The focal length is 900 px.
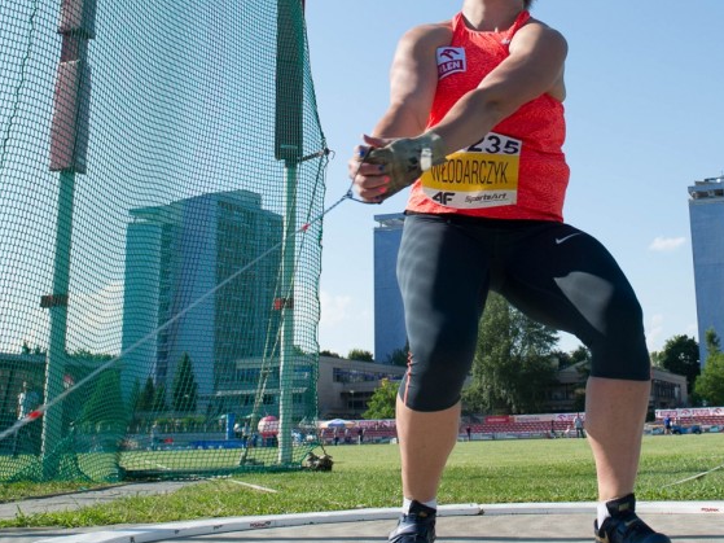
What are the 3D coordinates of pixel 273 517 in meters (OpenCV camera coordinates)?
(-0.37, 1.03, 3.83)

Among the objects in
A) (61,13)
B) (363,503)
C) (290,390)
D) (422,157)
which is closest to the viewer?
(422,157)

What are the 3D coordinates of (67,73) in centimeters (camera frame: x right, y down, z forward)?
(-230, -155, 697)

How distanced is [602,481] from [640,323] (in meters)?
0.46

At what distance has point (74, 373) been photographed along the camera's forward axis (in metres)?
7.86

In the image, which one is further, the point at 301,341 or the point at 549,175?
the point at 301,341

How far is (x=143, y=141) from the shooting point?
7.88 m

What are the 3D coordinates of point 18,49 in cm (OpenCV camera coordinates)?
(-242, -156, 629)

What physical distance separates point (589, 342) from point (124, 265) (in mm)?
6095

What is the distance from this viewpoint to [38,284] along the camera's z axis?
23.1ft

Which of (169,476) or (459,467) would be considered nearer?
(169,476)

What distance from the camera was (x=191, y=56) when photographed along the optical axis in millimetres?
8360

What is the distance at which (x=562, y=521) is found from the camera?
3.58 meters

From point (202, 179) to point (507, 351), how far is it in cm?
5456

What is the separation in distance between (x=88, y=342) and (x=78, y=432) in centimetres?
95

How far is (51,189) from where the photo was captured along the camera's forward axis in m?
7.01

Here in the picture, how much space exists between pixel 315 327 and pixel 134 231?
2.97 metres

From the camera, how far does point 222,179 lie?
9041mm

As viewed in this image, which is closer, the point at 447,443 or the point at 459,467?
the point at 447,443

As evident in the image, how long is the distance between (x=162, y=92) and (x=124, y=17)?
73cm

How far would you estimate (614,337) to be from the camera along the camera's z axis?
8.37ft

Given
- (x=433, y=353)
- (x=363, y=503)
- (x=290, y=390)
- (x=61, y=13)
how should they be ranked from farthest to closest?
1. (x=290, y=390)
2. (x=61, y=13)
3. (x=363, y=503)
4. (x=433, y=353)

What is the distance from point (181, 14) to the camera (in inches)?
324
